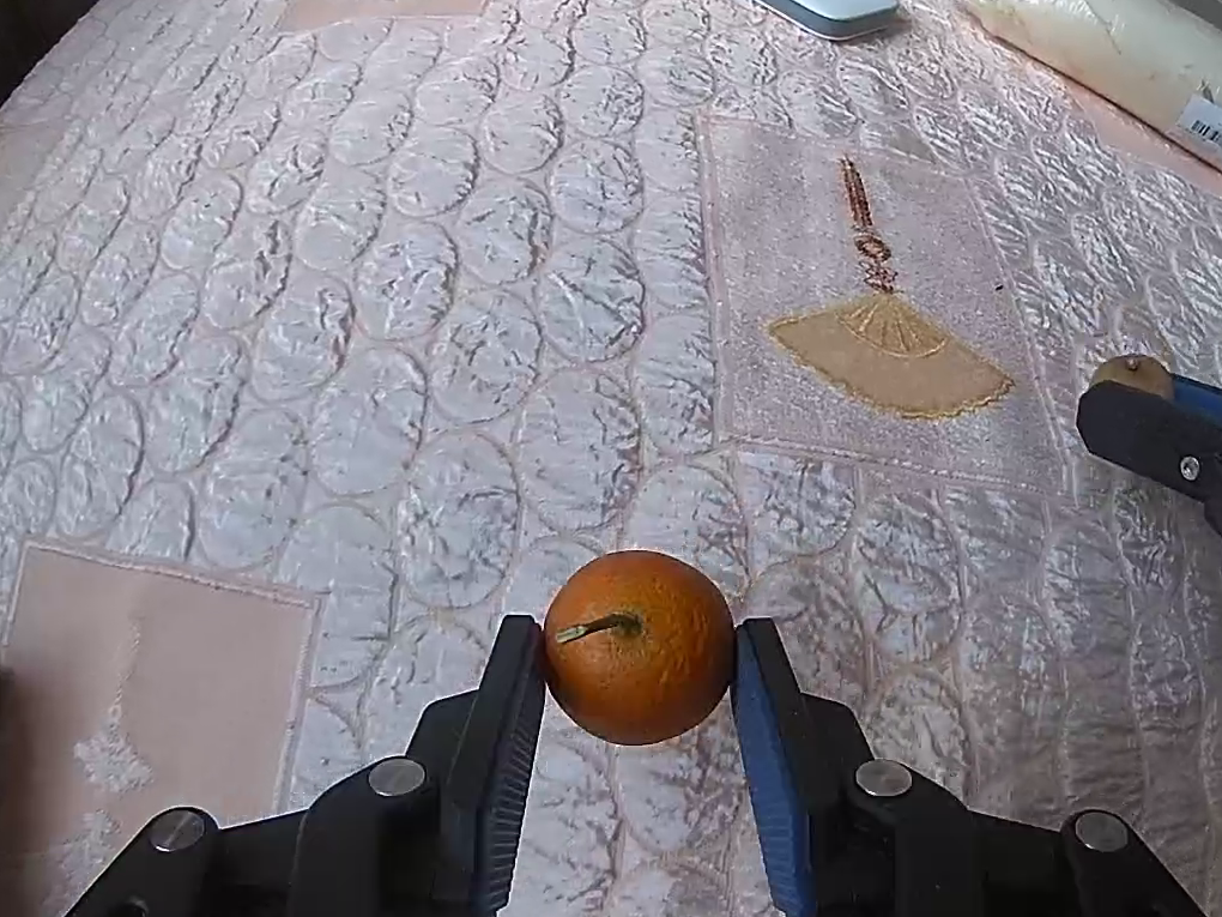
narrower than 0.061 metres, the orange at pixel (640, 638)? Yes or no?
Yes
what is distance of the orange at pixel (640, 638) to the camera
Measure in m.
0.108 metres
